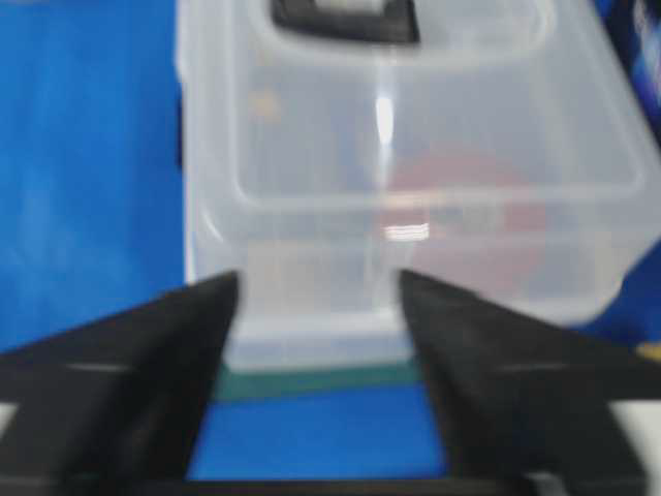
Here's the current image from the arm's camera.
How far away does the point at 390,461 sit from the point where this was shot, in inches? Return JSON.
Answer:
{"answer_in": 12.5}
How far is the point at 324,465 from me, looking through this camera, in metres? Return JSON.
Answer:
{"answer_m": 0.315}
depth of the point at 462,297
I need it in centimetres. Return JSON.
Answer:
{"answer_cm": 12.7}
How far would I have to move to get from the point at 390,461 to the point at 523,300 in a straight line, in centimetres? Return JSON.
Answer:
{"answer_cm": 9.8}
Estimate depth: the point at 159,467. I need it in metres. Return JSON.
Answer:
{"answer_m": 0.117}
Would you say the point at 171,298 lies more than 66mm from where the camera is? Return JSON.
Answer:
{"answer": true}
